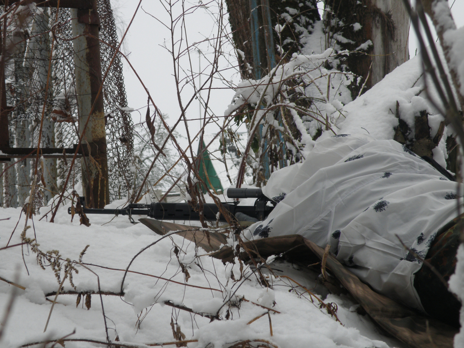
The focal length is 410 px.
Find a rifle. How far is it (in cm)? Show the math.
Position in the image: (189, 210)
Edges: (69, 213), (275, 204)
Span in pixels = √((275 − 69)² + (213 − 204)²) = 206 px
True span ≈ 95.9 cm
Depth = focal length × true span ÷ span in pixels = 410 × 95.9 ÷ 206 = 190.9 cm
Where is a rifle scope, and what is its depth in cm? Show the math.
Position in the image: (244, 193)
Edges: (226, 192), (262, 193)
Span in pixels = √((262 − 226)² + (193 − 192)²) = 36 px
True span ≈ 15.6 cm
Depth = focal length × true span ÷ span in pixels = 410 × 15.6 ÷ 36 = 177.7 cm
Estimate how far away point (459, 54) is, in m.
0.75
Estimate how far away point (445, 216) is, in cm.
127.4
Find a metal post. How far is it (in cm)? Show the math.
Position in the image: (86, 104)
Edges: (83, 10), (98, 207)
Span in pixels = √((98 − 83)² + (207 − 10)²) = 198 px
True span ≈ 110.9 cm
Depth = focal length × true span ÷ span in pixels = 410 × 110.9 ÷ 198 = 229.6 cm
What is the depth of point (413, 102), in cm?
209.8
